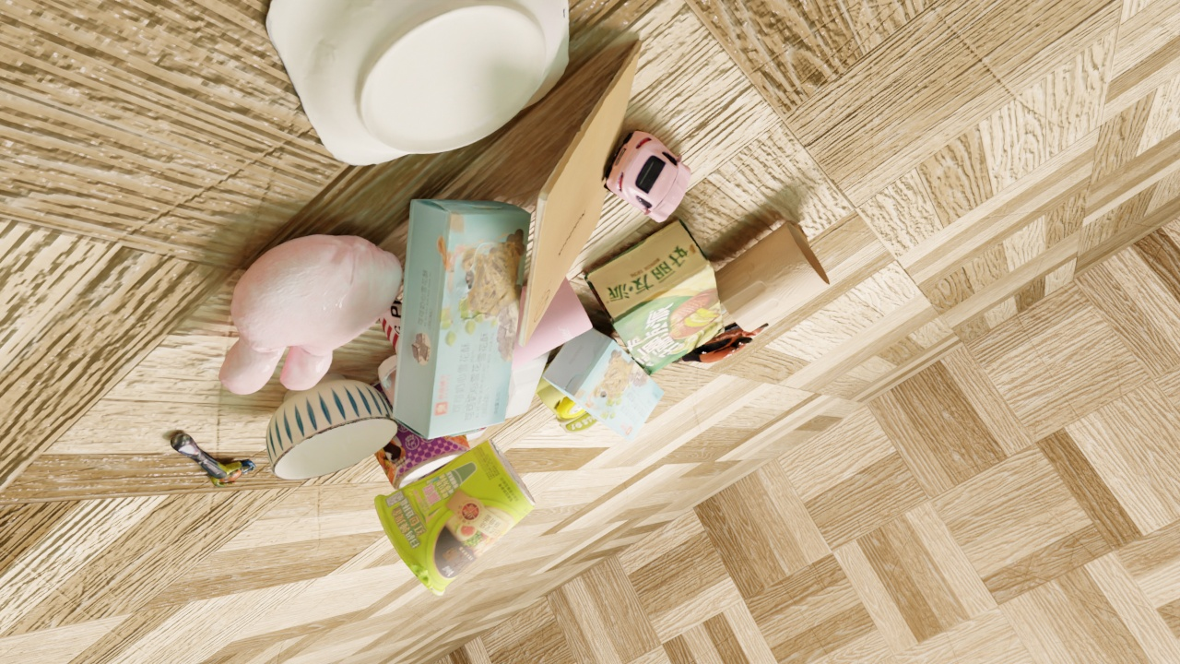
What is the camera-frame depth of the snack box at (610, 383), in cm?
95.7
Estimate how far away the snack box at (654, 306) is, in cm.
92.5
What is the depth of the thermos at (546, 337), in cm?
78.6
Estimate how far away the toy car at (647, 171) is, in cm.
68.3
